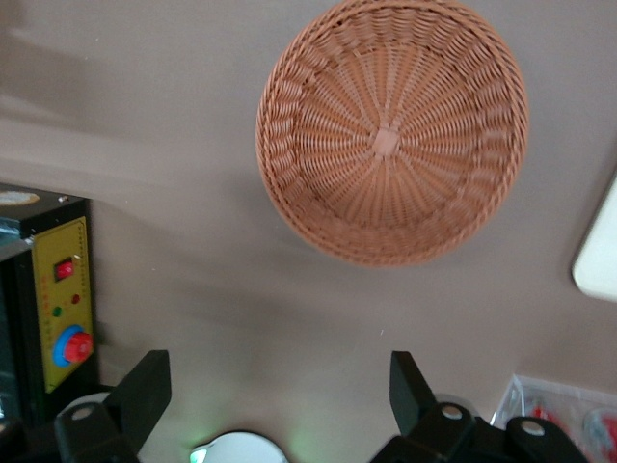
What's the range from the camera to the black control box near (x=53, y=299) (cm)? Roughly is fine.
Estimated at 48 cm.
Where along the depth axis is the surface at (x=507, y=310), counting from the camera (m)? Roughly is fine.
Estimated at 0.51 m.
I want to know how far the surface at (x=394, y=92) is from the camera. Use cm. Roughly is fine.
Looks like 43 cm.
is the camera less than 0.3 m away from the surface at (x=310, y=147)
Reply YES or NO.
NO
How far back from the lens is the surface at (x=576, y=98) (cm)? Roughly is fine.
Roughly 42 cm from the viewpoint.
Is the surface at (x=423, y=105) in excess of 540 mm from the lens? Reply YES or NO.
NO
